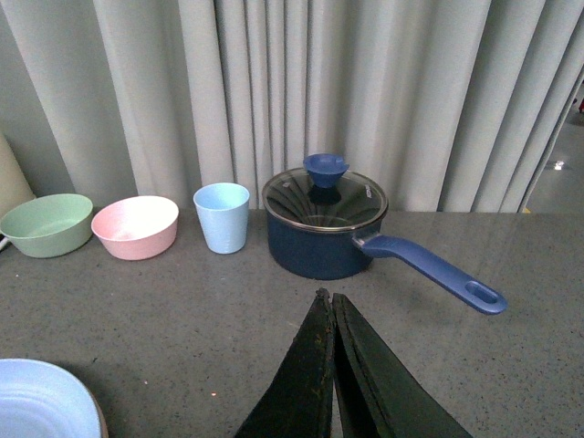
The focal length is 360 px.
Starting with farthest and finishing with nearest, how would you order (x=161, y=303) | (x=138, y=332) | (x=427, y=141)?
1. (x=427, y=141)
2. (x=161, y=303)
3. (x=138, y=332)

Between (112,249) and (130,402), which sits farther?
(112,249)

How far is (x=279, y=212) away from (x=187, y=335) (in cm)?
18.2

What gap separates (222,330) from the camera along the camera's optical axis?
1.349 ft

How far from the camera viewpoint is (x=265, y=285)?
0.481m

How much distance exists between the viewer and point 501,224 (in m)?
0.627

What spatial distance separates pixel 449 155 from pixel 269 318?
39.9 cm

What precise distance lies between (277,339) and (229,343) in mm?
53

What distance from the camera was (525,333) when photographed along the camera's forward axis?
0.420 meters

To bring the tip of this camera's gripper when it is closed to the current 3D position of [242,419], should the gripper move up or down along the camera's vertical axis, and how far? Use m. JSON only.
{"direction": "down", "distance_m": 0.152}

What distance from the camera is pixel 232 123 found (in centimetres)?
55.0

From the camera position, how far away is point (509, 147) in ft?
1.904

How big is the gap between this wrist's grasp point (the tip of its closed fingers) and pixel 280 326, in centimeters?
33.5

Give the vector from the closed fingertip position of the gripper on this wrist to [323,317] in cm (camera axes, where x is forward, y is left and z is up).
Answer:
(-1.5, 0.1, 0.0)

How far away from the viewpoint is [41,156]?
0.597 m

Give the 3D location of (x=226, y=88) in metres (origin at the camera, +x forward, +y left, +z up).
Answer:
(0.523, 0.095, 0.194)

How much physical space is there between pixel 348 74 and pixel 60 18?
1.324 feet

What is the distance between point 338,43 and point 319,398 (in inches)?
21.16

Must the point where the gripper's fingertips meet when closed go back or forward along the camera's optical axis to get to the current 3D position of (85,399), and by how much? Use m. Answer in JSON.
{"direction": "forward", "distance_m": 0.199}

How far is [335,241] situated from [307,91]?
0.782 feet

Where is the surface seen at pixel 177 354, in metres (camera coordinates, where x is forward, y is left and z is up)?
(0.382, 0.122, -0.139)

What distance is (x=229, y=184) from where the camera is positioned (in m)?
0.549

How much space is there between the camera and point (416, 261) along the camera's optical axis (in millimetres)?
376

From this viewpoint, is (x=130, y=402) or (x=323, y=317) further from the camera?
(x=130, y=402)

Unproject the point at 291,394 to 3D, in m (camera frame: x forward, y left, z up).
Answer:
(0.063, 0.000, -0.030)

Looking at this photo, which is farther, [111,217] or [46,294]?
[111,217]

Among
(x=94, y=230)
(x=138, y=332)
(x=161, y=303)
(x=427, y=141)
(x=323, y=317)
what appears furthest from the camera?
(x=427, y=141)
